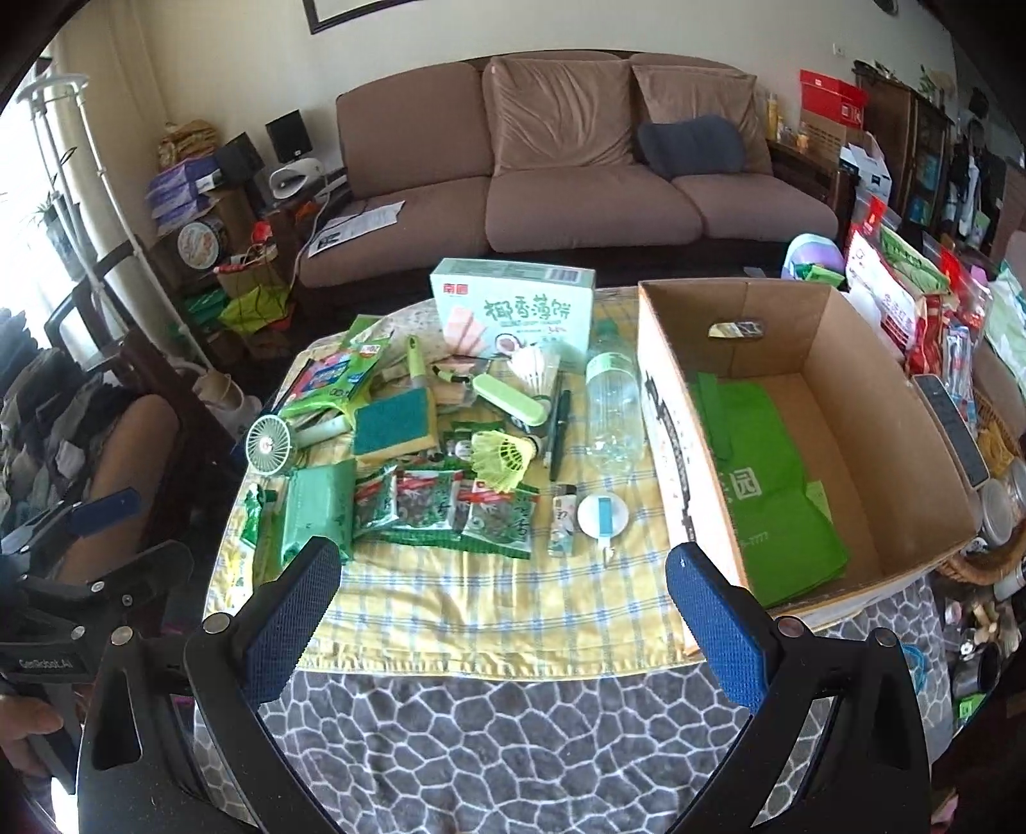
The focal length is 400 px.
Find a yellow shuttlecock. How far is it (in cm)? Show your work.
Location: (504, 456)
Edge pixels: (491, 490), (507, 434)
Span in pixels = sqrt((507 - 491)^2 + (490 - 434)^2) = 58 px
True span: about 6.0 cm
Distance from the camera = focal length * true span / span in pixels = 400 * 6.0 / 58 = 41.4 cm
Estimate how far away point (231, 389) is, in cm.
110.0
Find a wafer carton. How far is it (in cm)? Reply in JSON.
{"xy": [513, 308], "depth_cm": 46.8}
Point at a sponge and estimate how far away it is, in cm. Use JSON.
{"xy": [395, 424], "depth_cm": 44.5}
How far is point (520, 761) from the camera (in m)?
0.245
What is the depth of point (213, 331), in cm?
130.6
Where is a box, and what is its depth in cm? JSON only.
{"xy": [828, 360], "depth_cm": 37.6}
